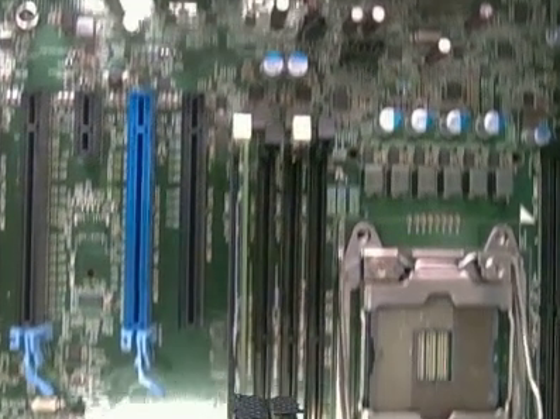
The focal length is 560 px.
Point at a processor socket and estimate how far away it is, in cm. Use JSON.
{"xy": [432, 357], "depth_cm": 21.7}
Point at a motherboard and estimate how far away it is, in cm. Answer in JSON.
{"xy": [85, 244], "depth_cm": 21.7}
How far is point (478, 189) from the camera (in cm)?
21.6
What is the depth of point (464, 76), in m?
0.223
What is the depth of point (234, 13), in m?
0.221
